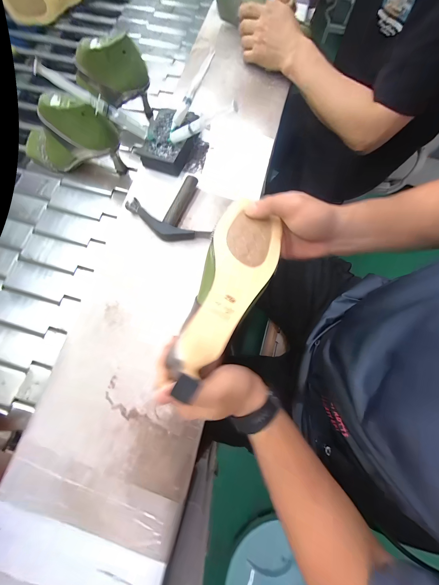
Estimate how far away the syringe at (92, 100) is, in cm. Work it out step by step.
Endpoints: (33, 63), (147, 135)
True span ≈ 22.2 cm
Apparent span = sqrt((147 - 33)^2 + (135 - 63)^2) = 135 px
Focal length ≈ 210 px
Distance = focal length * true span / apparent span = 210 * 22.2 / 135 = 34.5 cm
